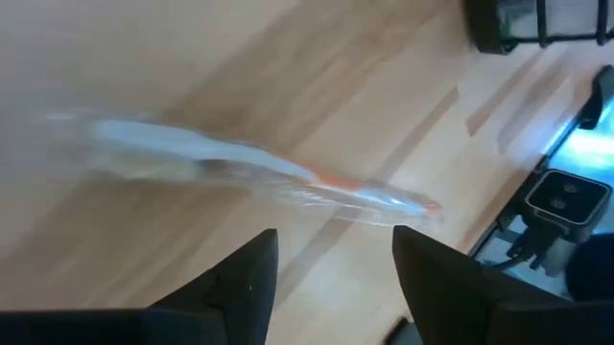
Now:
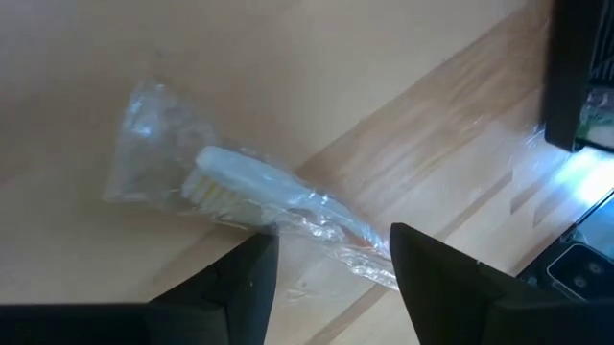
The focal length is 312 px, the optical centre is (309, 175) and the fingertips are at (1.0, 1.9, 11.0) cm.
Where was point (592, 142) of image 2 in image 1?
[517, 38]
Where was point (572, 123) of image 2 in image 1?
[493, 22]
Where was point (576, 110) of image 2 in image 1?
[492, 8]
